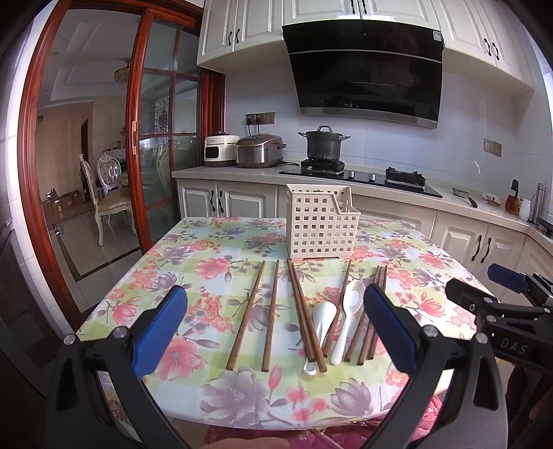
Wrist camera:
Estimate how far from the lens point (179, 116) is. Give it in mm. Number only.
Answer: 1402
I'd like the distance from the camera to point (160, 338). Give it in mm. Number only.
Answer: 76
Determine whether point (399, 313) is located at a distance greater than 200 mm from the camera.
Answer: No
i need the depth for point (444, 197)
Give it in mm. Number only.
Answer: 743
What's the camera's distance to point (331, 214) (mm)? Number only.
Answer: 414
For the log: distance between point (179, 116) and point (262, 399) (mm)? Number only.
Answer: 1786
